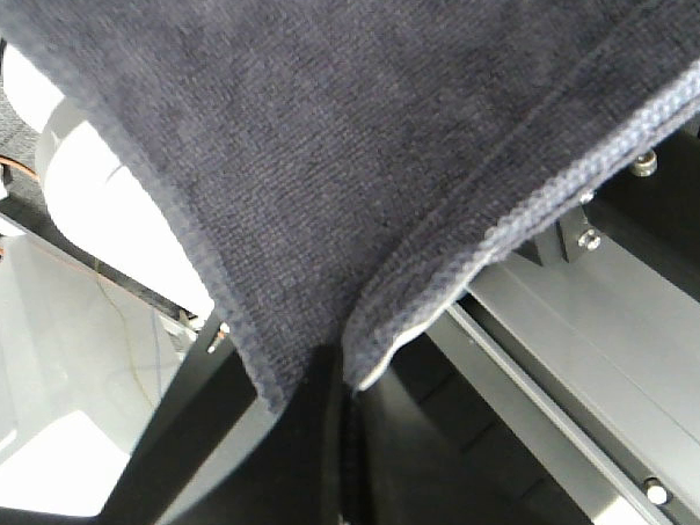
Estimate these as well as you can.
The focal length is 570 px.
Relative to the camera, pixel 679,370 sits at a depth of 27.5 centimeters.
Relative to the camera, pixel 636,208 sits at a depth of 21.6 centimeters.
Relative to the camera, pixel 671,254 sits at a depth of 20.8 centimeters.
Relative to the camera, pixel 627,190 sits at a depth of 21.9 centimeters.
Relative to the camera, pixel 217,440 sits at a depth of 24.5 centimeters.
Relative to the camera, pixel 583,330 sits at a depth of 30.4 centimeters.
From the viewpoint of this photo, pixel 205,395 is 25.3 centimeters away.
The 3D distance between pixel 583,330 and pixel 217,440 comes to 19.2 centimeters.
